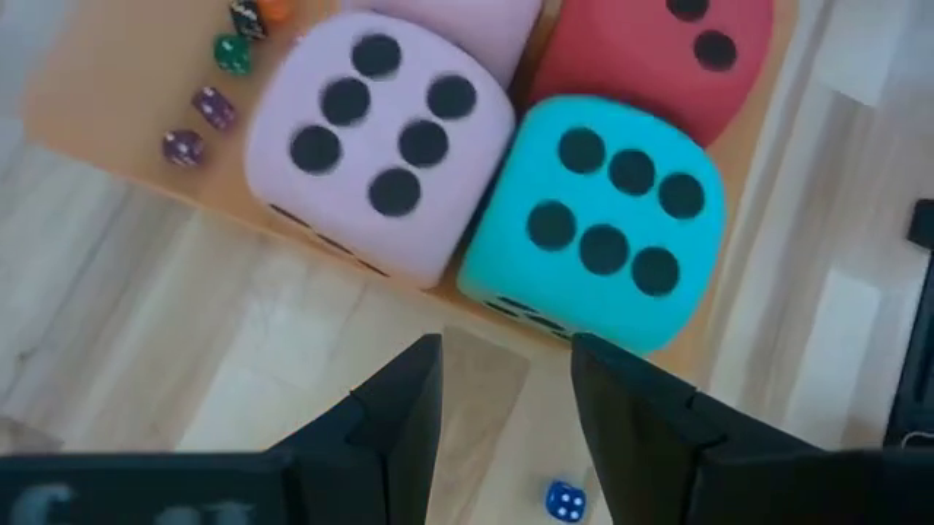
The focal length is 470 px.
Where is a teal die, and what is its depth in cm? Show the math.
Pixel: (591, 257)
Endpoints: (498, 181), (713, 272)
Apparent size = √((713 - 498)² + (272 - 181)²) = 233 px
Real size ≈ 7.9 cm
Distance = focal length · real size / apparent size = 470 · 7.9 / 233 = 15.9 cm
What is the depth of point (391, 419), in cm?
6.6
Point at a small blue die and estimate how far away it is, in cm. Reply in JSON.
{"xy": [565, 498], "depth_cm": 20.9}
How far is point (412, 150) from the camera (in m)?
0.16
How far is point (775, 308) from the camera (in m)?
0.25
